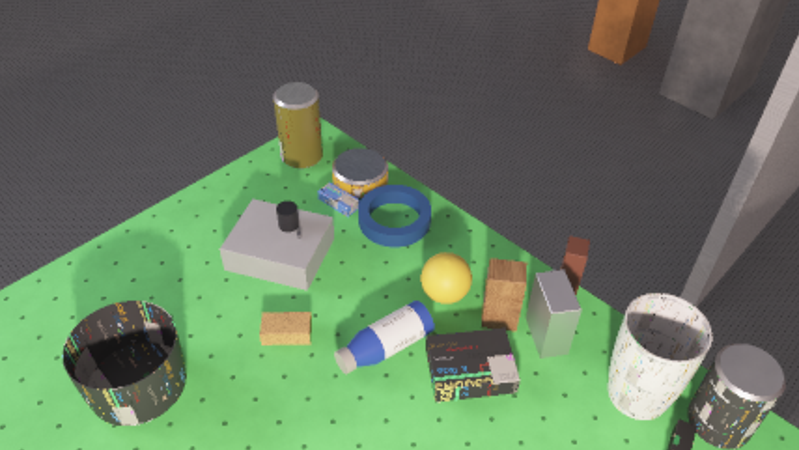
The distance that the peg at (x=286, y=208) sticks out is 3 cm.
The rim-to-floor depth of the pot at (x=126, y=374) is 7 cm.
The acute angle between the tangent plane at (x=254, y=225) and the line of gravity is 90 deg.
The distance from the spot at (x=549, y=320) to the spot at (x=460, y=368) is 12 cm.
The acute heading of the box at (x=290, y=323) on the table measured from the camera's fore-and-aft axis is 88 deg.
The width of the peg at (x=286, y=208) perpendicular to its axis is 3 cm.
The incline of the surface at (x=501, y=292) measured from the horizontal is 90 deg.
